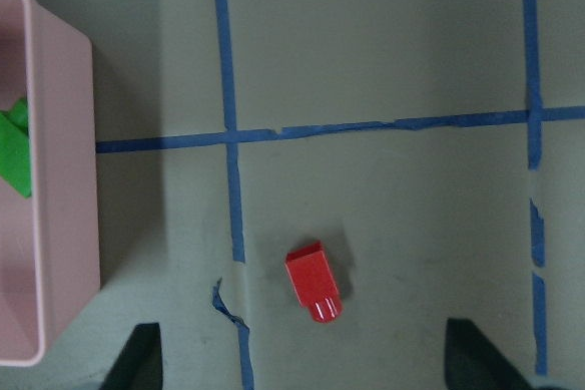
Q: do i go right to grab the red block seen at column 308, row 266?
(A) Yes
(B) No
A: A
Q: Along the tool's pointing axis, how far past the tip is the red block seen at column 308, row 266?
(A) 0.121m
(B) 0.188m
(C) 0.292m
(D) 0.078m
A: B
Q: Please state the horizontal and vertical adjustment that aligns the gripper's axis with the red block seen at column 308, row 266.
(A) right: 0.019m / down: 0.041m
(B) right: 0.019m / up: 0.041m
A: A
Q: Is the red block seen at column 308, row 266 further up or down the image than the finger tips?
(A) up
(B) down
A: A
